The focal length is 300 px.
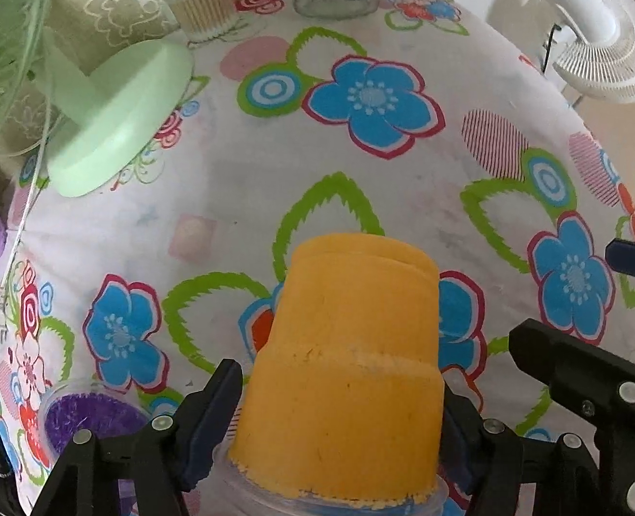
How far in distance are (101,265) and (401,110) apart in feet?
0.74

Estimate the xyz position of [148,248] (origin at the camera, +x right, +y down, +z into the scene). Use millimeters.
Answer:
(-105, -8, 164)

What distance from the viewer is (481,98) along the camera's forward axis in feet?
0.54

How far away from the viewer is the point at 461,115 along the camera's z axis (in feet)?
0.54

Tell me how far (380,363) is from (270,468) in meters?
0.04

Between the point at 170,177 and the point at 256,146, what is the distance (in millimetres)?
61

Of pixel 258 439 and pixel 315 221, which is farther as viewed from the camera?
pixel 315 221

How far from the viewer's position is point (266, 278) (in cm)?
15.2

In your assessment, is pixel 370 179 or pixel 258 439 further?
pixel 370 179

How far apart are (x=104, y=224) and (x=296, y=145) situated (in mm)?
147

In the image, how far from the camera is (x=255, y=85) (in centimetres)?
18.5

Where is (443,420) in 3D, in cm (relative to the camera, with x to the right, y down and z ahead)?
(3.8, 4.8, 7.4)

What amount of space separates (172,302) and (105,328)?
0.06 m

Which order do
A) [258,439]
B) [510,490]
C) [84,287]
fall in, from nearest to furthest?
[510,490] < [258,439] < [84,287]

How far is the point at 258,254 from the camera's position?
15.5 cm

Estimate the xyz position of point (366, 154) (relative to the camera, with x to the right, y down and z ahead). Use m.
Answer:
(0.028, -0.060, 0.162)

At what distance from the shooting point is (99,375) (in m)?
0.15

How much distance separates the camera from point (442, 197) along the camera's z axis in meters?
0.15

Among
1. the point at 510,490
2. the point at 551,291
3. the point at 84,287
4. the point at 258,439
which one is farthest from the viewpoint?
the point at 84,287

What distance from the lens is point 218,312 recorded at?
150 mm

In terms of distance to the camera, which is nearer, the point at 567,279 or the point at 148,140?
the point at 567,279

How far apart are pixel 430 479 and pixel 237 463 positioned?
5.3 centimetres

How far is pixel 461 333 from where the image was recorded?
13.4 centimetres
